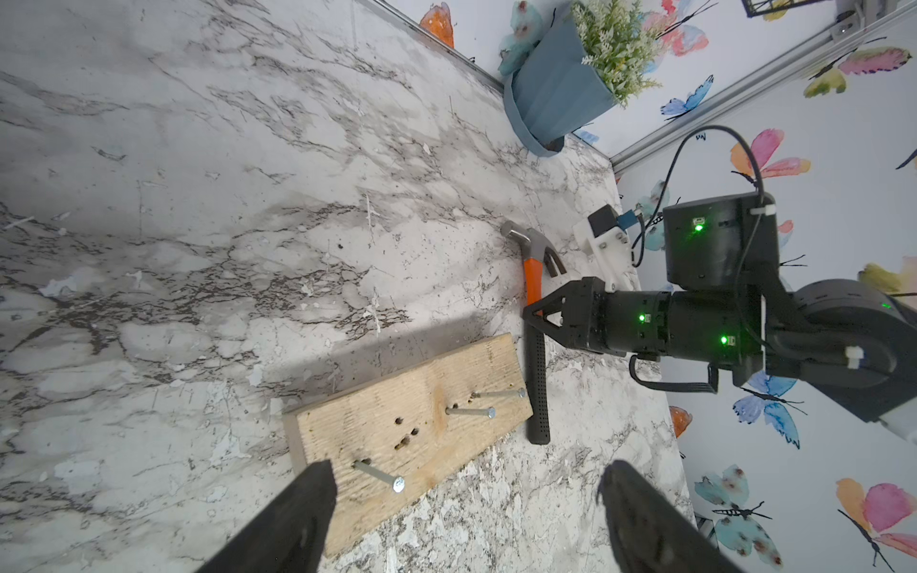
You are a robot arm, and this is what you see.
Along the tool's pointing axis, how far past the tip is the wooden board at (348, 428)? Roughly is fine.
0.09 m ahead.
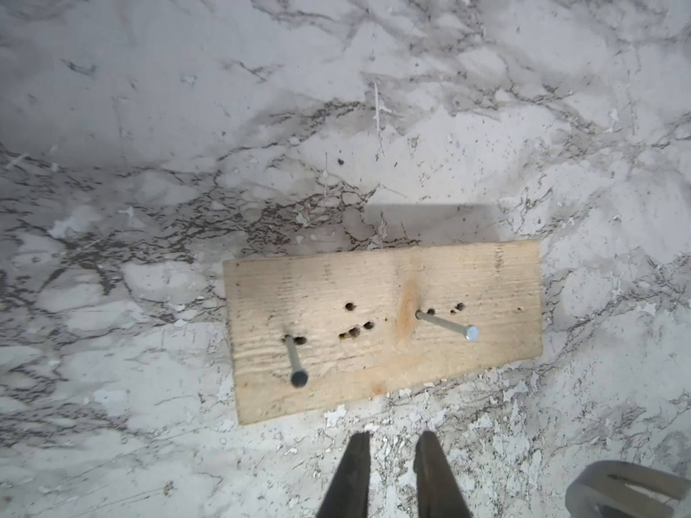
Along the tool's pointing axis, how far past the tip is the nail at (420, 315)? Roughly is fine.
0.09 m ahead.
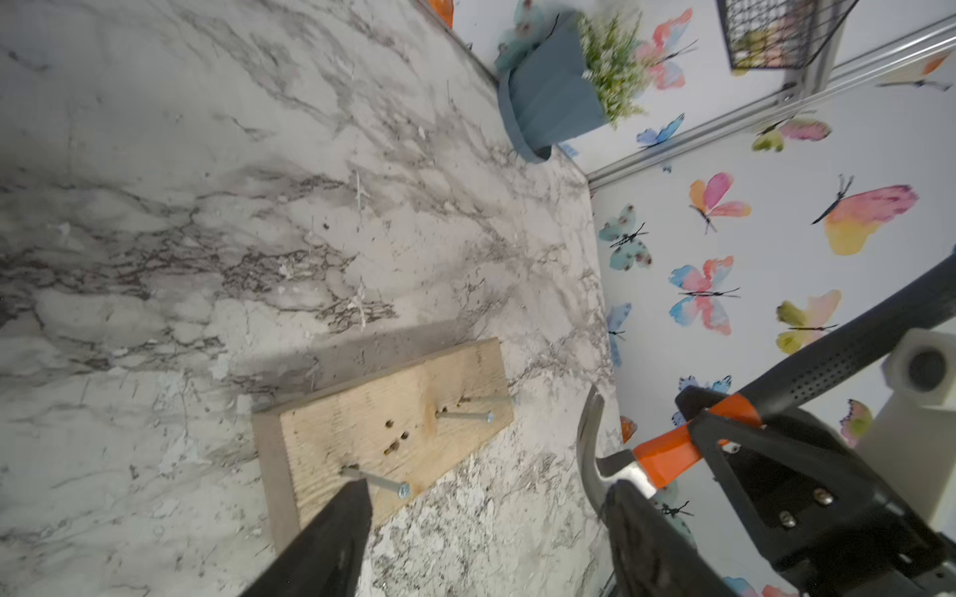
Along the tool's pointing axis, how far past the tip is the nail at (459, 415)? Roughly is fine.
0.12 m ahead.
